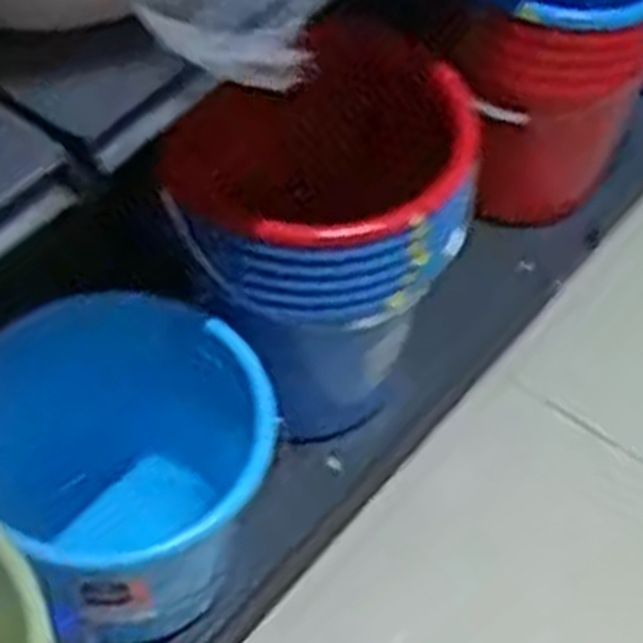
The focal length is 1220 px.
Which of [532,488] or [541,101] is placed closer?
[541,101]

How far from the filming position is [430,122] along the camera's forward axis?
150.6 centimetres

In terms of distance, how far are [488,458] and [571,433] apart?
0.140 meters

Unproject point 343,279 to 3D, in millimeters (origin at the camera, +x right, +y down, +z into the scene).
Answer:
(23, -44, 1324)

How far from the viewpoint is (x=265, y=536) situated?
1.490 metres

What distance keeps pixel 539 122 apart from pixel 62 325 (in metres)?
0.690

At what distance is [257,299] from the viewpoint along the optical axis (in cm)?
130.8

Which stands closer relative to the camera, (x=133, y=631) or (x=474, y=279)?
(x=133, y=631)

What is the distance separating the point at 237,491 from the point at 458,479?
911 mm

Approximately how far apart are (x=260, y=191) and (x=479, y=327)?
44.0 cm

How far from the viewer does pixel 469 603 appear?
210.5 cm

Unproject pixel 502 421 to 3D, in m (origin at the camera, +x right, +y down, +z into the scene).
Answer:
(0.296, 0.165, 2.024)

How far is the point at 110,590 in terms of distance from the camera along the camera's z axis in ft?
4.186

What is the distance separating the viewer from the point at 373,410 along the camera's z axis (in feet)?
5.341

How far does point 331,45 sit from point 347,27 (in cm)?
2.6

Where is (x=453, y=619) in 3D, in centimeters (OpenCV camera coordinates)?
(22.7, 51.4, 210.7)

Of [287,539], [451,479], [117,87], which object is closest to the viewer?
[117,87]

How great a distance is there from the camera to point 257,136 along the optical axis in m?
1.346

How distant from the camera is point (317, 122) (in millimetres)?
1400

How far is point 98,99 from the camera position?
81.3 centimetres

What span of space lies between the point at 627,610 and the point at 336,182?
3.266ft

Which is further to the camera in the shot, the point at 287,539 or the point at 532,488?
the point at 532,488

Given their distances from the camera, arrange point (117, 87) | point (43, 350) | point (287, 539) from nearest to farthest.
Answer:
point (117, 87) < point (43, 350) < point (287, 539)
